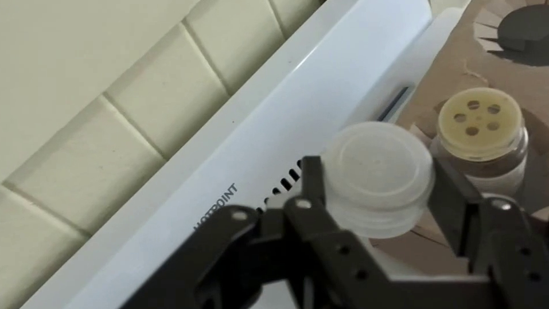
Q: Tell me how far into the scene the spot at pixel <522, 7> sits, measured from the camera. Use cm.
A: 28.5cm.
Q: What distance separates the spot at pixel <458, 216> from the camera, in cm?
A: 13.4cm.
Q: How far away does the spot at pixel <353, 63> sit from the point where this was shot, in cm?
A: 38.7cm.
